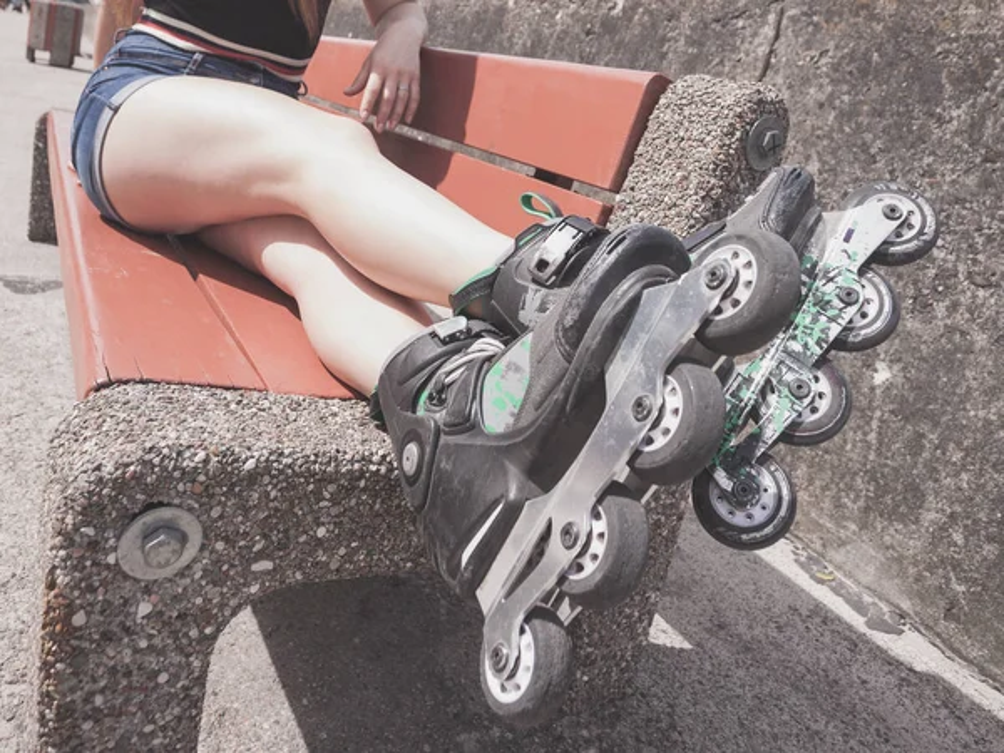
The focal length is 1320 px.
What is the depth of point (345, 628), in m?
1.152
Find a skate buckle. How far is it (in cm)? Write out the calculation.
Location: (554, 253)
Endpoints: (536, 281), (573, 225)
Apparent size = sqrt((573 - 536)^2 + (281 - 225)^2) = 67 px
Real size ≈ 4.4 cm
Depth = focal length * real size / apparent size = 1320 * 4.4 / 67 = 86.7 cm
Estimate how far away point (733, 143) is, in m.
0.967
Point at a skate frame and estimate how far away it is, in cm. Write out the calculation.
Location: (594, 461)
Endpoints: (484, 658), (722, 250)
Apparent size = sqrt((722 - 484)^2 + (658 - 250)^2) = 472 px
Real size ≈ 27.5 cm
Depth = focal length * real size / apparent size = 1320 * 27.5 / 472 = 76.9 cm
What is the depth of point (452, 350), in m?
0.887
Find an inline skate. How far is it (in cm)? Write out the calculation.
Location: (569, 424)
Endpoints: (484, 690), (670, 233)
Apparent size = sqrt((670 - 484)^2 + (690 - 233)^2) = 493 px
Real size ≈ 29.3 cm
Depth = focal length * real size / apparent size = 1320 * 29.3 / 493 = 78.5 cm
